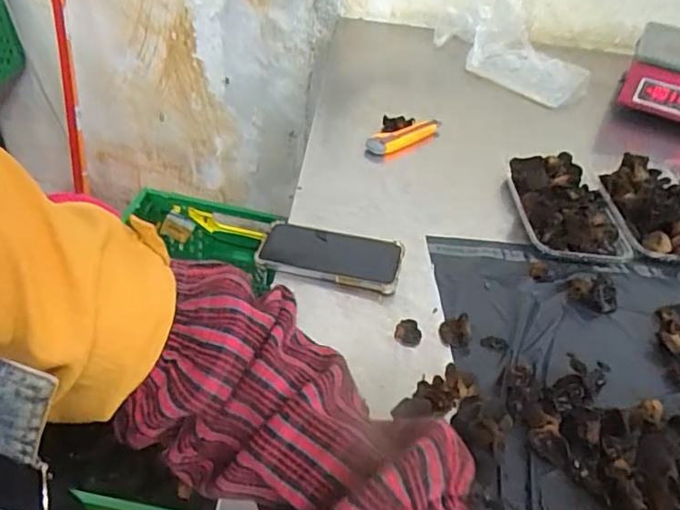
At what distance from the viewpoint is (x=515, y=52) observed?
1.210m

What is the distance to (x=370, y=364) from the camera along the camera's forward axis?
58.2 cm

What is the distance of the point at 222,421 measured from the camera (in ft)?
0.951

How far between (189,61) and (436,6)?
0.690 m

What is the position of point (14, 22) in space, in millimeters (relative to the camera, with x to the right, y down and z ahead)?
(-891, -635, 1519)

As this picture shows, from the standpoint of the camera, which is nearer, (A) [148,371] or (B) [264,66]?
(A) [148,371]

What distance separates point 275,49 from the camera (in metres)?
1.482

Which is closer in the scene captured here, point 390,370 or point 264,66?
point 390,370

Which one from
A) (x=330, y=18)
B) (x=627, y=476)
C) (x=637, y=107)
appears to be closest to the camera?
(x=627, y=476)

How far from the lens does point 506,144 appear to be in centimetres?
94.8

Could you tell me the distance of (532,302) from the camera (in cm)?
64.1

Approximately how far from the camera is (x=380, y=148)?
2.853ft

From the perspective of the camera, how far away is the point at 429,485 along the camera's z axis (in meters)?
0.230

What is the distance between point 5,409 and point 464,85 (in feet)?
3.801

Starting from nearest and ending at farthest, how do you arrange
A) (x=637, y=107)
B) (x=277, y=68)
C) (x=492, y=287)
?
(x=492, y=287)
(x=637, y=107)
(x=277, y=68)

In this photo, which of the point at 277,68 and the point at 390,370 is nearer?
the point at 390,370

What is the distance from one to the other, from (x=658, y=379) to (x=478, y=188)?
361 millimetres

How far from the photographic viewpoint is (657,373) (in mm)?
604

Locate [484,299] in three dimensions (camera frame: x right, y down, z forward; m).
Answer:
(0.164, 0.051, 0.636)

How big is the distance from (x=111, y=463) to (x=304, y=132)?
99.2 cm

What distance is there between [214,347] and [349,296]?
35.7cm

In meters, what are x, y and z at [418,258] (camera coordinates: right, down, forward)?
(0.096, 0.005, 0.680)

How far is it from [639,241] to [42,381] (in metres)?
0.732
